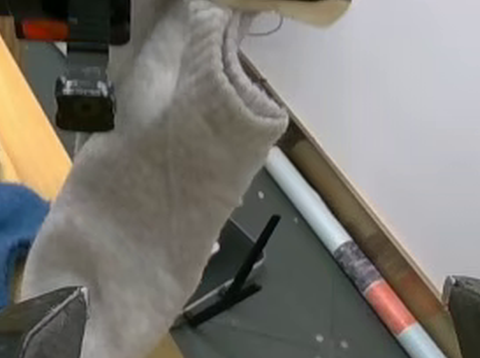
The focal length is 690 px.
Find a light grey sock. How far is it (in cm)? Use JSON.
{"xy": [153, 186], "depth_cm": 24.3}
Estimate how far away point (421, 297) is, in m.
1.22
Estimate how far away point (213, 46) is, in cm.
19.9
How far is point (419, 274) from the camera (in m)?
1.21
